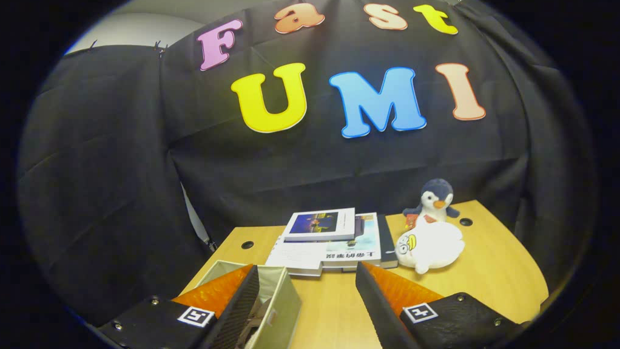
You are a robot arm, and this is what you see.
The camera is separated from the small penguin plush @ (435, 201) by 49.2 centimetres.
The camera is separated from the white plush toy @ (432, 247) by 40.3 centimetres.
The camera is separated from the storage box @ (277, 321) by 26.7 centimetres.
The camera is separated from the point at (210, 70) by 77.9 centimetres.
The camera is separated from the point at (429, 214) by 50.7 centimetres.
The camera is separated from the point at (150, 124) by 74.2 centimetres.
